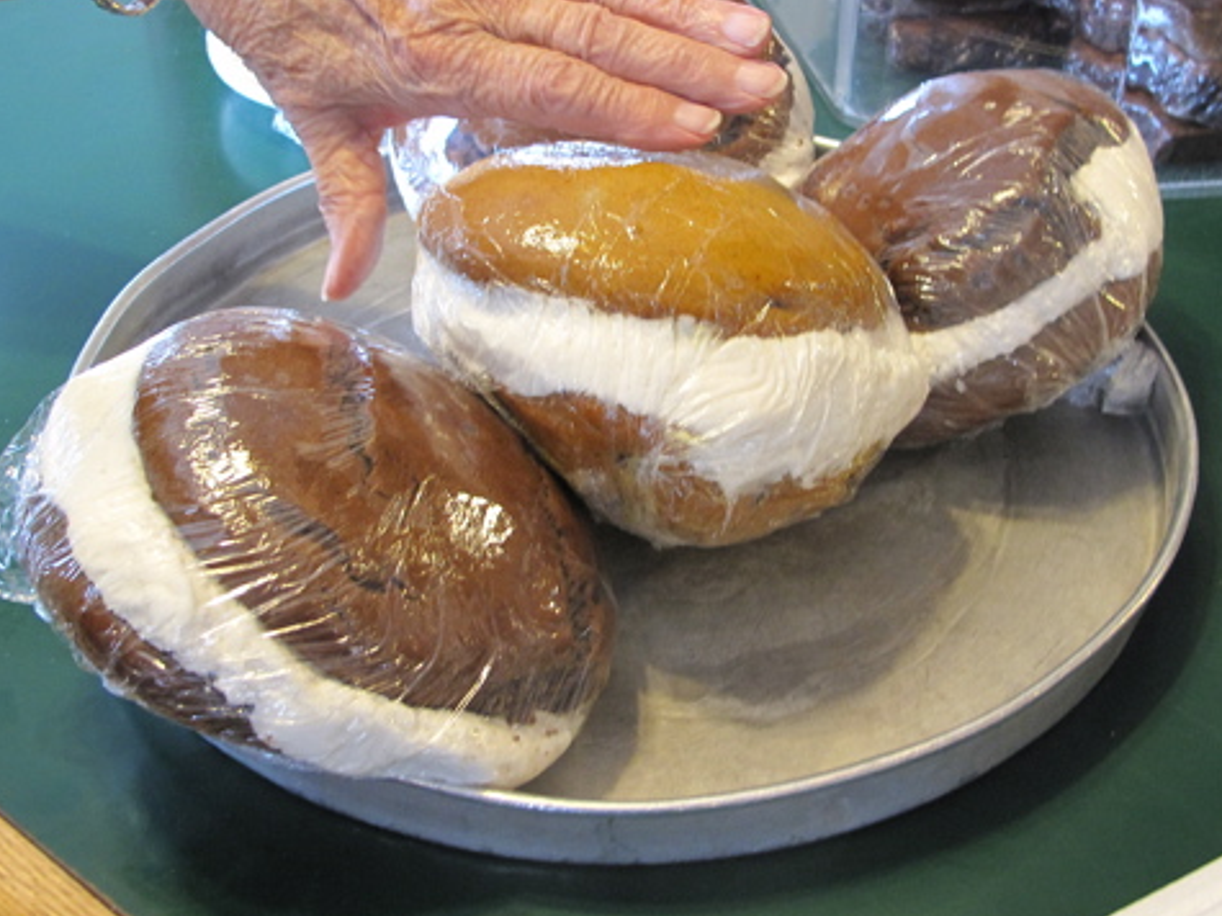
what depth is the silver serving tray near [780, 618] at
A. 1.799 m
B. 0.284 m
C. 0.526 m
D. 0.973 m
C
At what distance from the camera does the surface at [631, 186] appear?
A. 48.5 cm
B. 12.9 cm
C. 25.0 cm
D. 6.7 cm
A
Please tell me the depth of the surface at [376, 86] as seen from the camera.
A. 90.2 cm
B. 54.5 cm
B
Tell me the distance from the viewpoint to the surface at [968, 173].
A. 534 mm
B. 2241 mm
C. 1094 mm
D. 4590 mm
A
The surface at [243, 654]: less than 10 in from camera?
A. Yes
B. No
B
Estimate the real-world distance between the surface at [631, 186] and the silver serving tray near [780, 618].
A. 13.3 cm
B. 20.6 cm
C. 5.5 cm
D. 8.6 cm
A
